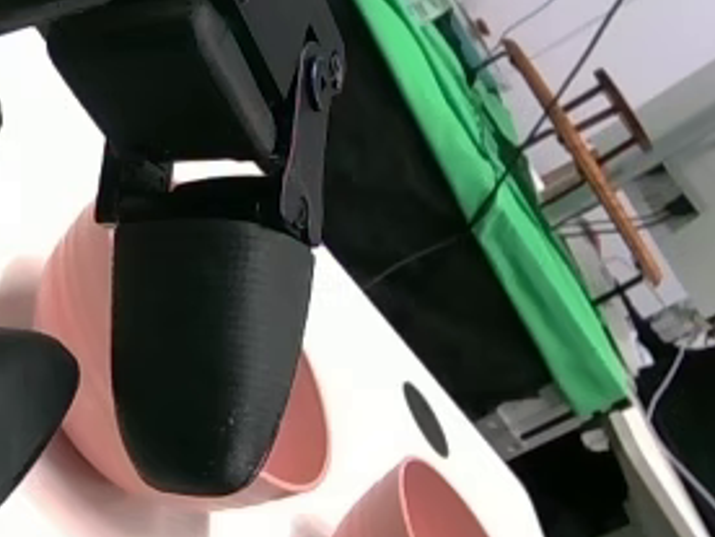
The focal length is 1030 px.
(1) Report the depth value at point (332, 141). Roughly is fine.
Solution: It's 1.07 meters away.
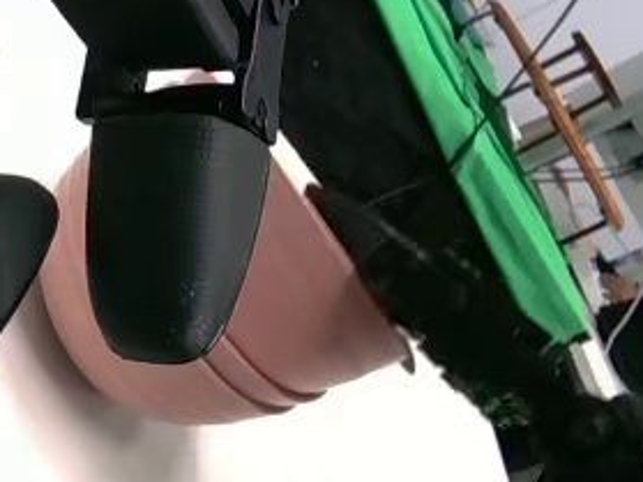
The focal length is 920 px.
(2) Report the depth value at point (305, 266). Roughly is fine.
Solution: It's 0.28 meters away.
